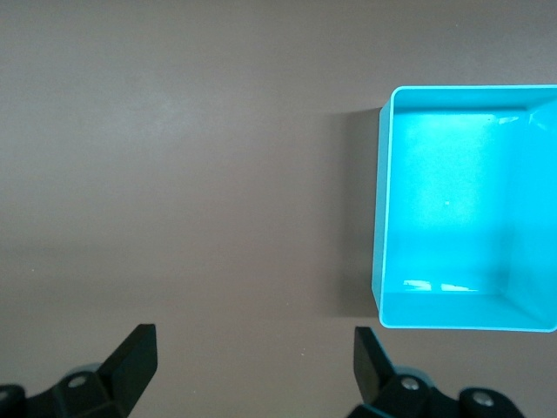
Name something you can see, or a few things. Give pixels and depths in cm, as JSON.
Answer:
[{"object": "bin", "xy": [383, 219], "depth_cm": 46.8}]

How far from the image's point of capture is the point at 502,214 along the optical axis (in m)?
0.53

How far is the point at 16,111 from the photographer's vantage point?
0.54 metres

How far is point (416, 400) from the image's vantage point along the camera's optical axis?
0.10 meters

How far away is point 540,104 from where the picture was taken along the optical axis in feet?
1.56

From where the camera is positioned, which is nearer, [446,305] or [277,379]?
[446,305]

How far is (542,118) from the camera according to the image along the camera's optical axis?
478 mm

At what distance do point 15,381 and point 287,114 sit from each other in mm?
691

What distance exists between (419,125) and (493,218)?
189 mm

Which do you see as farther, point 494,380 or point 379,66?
point 494,380

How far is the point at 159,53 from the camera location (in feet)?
1.69

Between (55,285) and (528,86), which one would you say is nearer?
(528,86)

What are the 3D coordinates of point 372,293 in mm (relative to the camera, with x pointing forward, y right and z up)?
(559, 152, -138)

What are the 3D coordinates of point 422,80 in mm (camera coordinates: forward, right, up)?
(502, 213, 195)

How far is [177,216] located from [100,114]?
203 mm

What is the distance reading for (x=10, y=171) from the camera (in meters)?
0.56

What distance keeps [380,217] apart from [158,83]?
0.40 metres

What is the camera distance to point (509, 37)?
48.7cm
